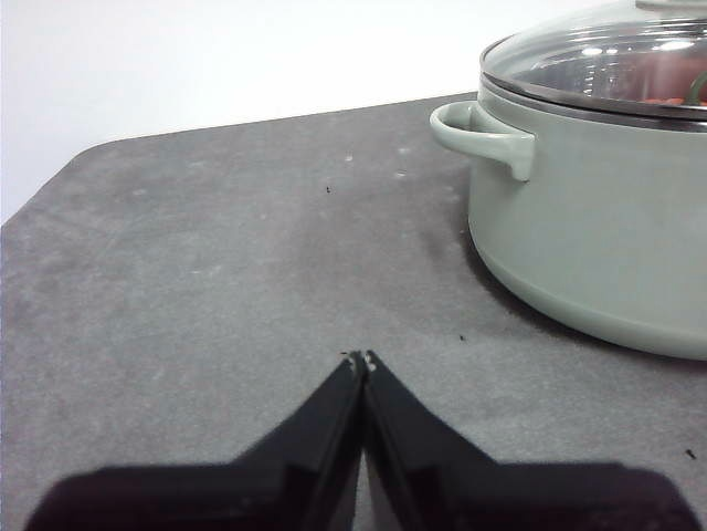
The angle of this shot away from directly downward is 57 degrees.
